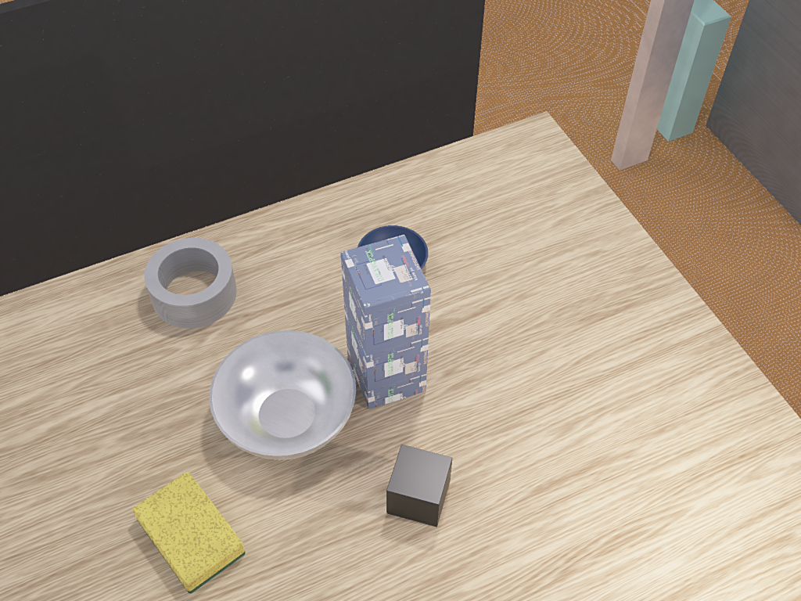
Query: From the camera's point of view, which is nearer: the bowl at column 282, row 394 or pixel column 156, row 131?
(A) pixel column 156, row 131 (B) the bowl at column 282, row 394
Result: B
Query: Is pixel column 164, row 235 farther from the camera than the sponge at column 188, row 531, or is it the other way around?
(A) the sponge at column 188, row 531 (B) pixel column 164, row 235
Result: B
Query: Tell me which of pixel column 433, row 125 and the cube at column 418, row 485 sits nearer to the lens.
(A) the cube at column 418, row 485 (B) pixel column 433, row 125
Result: A
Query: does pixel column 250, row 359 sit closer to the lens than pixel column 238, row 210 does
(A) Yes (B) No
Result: A
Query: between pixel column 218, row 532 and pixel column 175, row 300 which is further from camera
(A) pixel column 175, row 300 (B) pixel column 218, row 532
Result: A
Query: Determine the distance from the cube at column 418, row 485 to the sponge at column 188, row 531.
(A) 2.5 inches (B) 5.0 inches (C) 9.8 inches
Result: C
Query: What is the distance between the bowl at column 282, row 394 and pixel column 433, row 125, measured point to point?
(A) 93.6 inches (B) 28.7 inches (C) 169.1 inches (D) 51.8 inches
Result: B
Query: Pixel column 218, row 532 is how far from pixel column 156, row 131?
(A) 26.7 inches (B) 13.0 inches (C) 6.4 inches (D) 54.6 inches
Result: A
